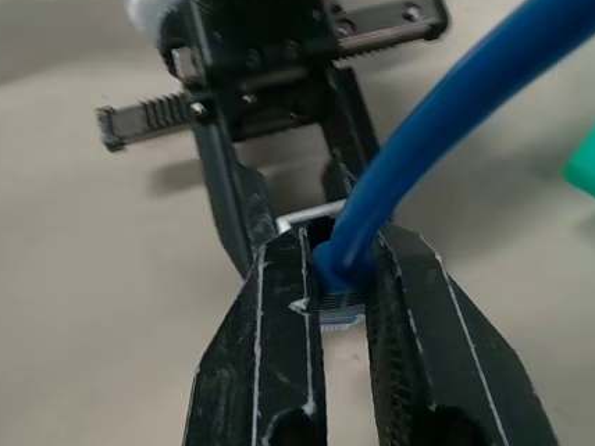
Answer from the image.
<question>Tell me the distance from the camera to pixel 338,167.</question>
<answer>148 millimeters</answer>
<question>Pixel 399,6 — depth?</question>
<answer>144 millimeters</answer>
<question>Camera distance of pixel 245,120?</question>
<answer>145 millimeters</answer>
<question>Looking at this photo, what's the depth of pixel 498,286?</question>
<answer>148 millimeters</answer>
